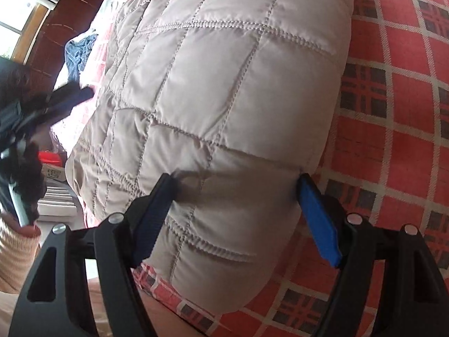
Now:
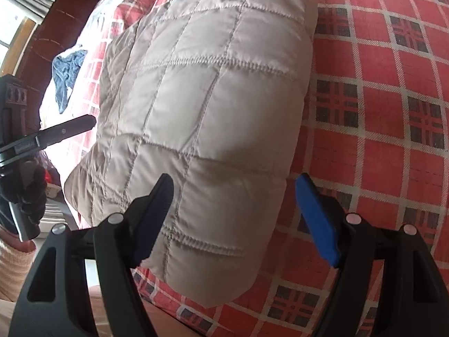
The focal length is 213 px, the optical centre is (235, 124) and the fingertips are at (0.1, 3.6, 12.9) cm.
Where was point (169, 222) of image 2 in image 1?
[183, 222]
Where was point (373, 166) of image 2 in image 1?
[401, 163]
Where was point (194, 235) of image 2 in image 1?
[210, 239]
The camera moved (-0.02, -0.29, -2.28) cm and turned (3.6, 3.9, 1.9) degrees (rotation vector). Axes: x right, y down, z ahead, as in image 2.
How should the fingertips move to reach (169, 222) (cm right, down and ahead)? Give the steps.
In image 1: (183, 222)
Lens distortion: too large to triangulate
Depth by eye ≈ 13.3 cm
Right of the camera ≈ -4.6 cm
Down from the camera ≈ 6.9 cm
From the fingertips = (right, down, depth) - fingertips = (-4.6, 6.9, 13.3) - (0.1, 3.6, 12.9) = (-4.7, 3.3, 0.4) cm
Between the fingers? no
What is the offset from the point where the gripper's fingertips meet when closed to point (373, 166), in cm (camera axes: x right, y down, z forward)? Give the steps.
In image 1: (401, 163)
Lens distortion: too large to triangulate
Depth by eye ≈ 15.6 cm
Right of the camera ≈ 12.2 cm
Down from the camera ≈ 3.7 cm
From the fingertips = (right, down, depth) - fingertips = (12.2, 3.7, 15.6) - (0.1, 3.6, 12.9) = (12.1, 0.1, 2.7) cm
Between the fingers? no
